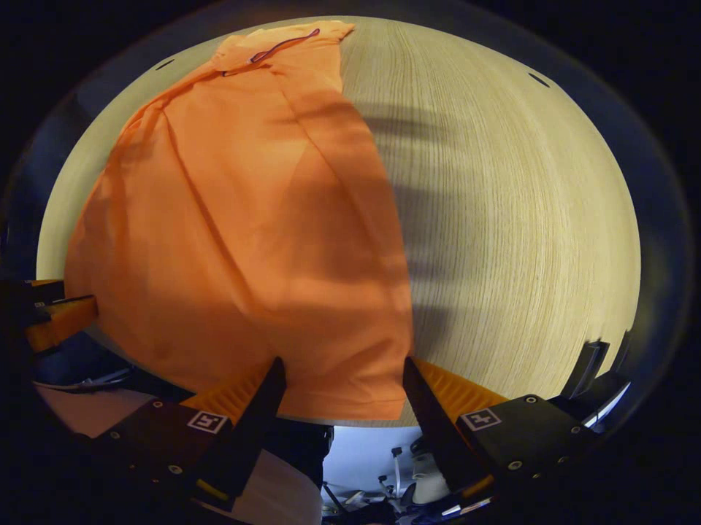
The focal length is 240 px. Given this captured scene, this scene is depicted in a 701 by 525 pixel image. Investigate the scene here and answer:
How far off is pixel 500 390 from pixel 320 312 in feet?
0.528

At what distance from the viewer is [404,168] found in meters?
0.139

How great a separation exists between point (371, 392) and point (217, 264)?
5.36 inches

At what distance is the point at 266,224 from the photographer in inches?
5.16

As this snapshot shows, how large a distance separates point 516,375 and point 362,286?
0.154 m

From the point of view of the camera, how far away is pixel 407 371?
0.415ft

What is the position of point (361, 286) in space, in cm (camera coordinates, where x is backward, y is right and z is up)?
(-13.1, 0.6, -1.6)

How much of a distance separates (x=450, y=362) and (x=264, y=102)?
0.256 m

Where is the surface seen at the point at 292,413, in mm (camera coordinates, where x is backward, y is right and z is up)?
(-129, -40, -122)

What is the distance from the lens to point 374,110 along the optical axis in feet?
0.470

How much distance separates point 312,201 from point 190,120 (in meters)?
0.154

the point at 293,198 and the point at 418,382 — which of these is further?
the point at 293,198

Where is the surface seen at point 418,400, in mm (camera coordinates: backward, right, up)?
(-106, 39, -87)

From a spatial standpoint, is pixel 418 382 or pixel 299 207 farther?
pixel 299 207

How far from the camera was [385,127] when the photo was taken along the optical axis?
14.2 centimetres

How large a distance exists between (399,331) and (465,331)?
46 mm

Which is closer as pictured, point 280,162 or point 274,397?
point 274,397

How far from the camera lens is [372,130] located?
14.1 cm

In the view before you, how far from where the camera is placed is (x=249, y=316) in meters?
0.131

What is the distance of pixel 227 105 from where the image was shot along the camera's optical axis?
133 millimetres

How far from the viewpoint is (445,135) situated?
5.60 inches
